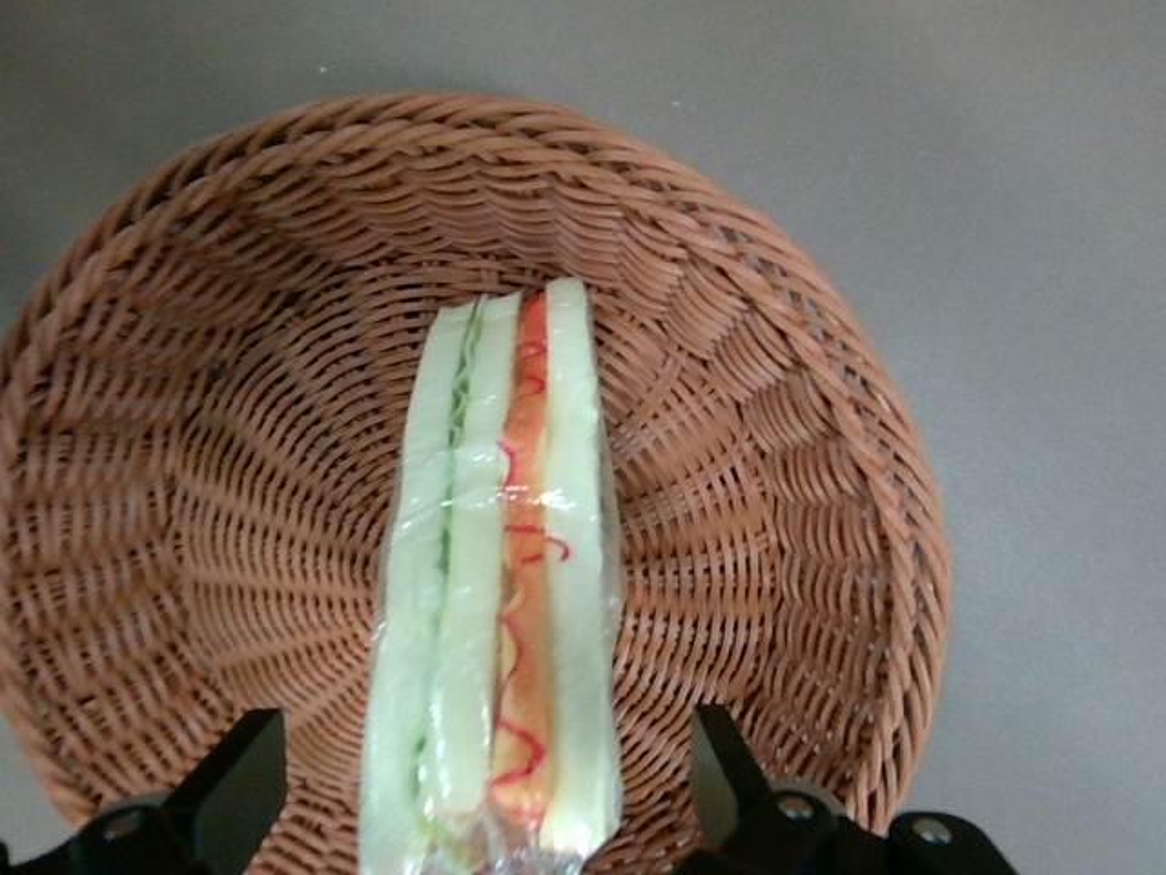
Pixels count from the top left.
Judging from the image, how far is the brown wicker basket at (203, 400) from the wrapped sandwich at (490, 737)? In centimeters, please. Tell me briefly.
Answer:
About 17.3 centimetres, straight-line.
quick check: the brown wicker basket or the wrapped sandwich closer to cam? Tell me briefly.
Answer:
Looks like the wrapped sandwich.
